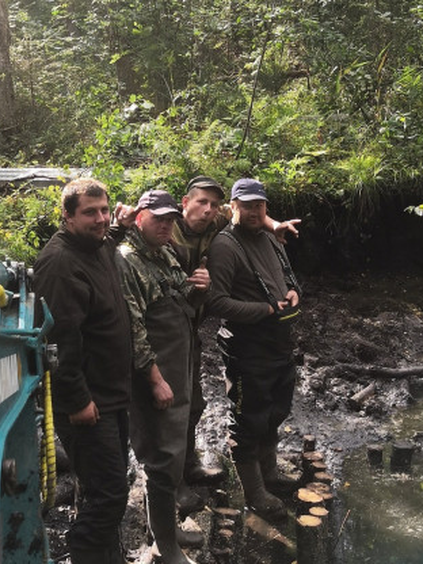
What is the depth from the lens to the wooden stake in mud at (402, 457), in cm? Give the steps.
Edges: (403, 441), (403, 472)
Actual span across the line of sight ≈ 23.6 cm
Span in pixels = 472 − 441 = 31 px
Focal length ≈ 740 px
Distance = focal length × actual span ÷ span in pixels = 740 × 23.6 ÷ 31 = 563.4 cm
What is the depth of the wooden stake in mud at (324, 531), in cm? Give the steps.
Edges: (311, 507), (327, 547)
Actual span across the line of sight ≈ 27.0 cm
Span in pixels = √((327 − 311)² + (547 − 507)²) = 43 px
Distance = focal length × actual span ÷ span in pixels = 740 × 27.0 ÷ 43 = 464.7 cm
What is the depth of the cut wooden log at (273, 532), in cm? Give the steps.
Edges: (243, 517), (296, 550)
Actual span across the line of sight ≈ 39.5 cm
Span in pixels = √((296 − 243)² + (550 − 517)²) = 62 px
Distance = focal length × actual span ÷ span in pixels = 740 × 39.5 ÷ 62 = 471.5 cm
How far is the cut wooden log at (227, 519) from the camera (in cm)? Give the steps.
Edges: (212, 520), (243, 520)
Actual span across the line of sight ≈ 19.4 cm
Span in pixels = 243 − 212 = 31 px
Distance = focal length × actual span ÷ span in pixels = 740 × 19.4 ÷ 31 = 463.1 cm
